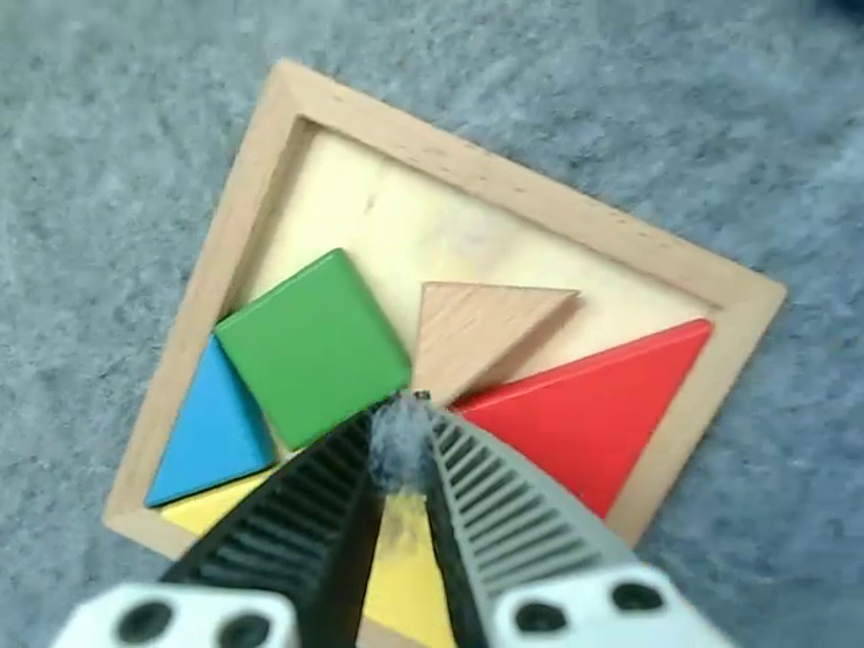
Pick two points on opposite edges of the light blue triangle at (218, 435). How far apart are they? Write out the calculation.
Actual span: about 2.5 cm
Opposite edges: (177, 419), (274, 458)
Span in the image = sqrt((274 - 177)^2 + (458 - 419)^2) = 105 px
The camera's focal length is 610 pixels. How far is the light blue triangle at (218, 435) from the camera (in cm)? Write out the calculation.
Distance = focal length * actual span / span in the image = 610 * 2.5 / 105 = 14.5 cm
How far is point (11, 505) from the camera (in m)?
0.167
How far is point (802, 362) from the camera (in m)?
0.134
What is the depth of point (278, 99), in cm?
13.4
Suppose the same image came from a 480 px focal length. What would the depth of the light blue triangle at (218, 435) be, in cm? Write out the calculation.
Distance = focal length * actual span / span in the image = 480 * 2.5 / 105 = 11.4 cm
